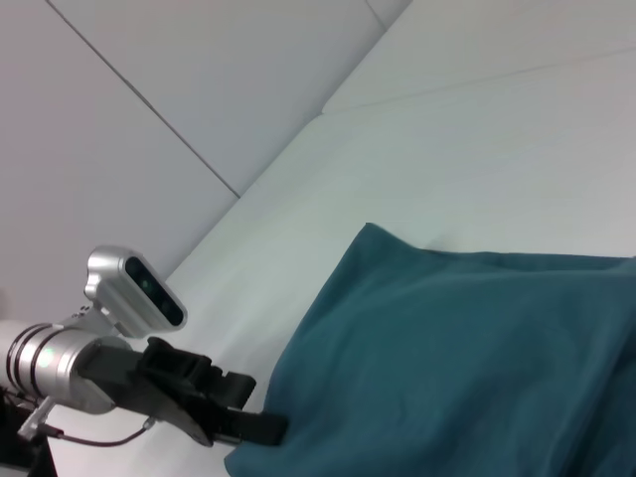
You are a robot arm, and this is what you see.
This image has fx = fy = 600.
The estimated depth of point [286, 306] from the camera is 0.582 m.
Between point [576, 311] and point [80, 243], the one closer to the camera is point [576, 311].
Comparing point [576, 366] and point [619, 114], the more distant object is point [619, 114].
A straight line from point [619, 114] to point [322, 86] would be 0.621 m long.
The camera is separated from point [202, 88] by 0.914 m.
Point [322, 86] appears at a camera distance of 1.004 m.
